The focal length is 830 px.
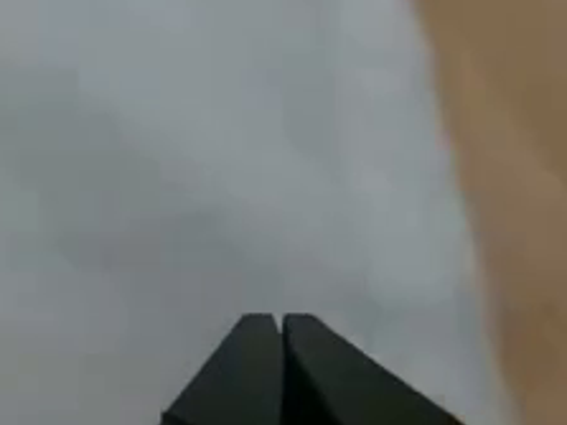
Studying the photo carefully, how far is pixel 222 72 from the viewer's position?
0.165 metres

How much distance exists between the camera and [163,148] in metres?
0.154

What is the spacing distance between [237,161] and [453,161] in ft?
0.138

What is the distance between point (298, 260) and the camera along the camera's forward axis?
0.147 metres

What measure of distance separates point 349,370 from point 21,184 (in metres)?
0.081

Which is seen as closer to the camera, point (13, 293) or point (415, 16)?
point (13, 293)

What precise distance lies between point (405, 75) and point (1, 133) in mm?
82

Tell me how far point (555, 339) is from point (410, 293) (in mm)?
26

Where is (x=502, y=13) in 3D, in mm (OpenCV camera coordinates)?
(47, -44, 186)

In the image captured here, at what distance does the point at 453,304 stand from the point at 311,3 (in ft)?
0.237

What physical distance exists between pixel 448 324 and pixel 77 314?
0.208 ft

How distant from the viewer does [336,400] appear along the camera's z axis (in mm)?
80

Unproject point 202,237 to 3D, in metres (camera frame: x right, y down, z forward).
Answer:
(-0.015, 0.004, 0.146)

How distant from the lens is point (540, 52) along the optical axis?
0.597 ft

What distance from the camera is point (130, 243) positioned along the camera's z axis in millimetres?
143

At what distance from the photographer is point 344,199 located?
0.155 meters

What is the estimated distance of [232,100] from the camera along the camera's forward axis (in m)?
0.162

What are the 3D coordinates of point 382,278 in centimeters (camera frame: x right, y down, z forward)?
(1.7, 1.2, 14.8)

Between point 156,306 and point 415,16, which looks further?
point 415,16

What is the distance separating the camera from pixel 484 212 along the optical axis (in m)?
0.159
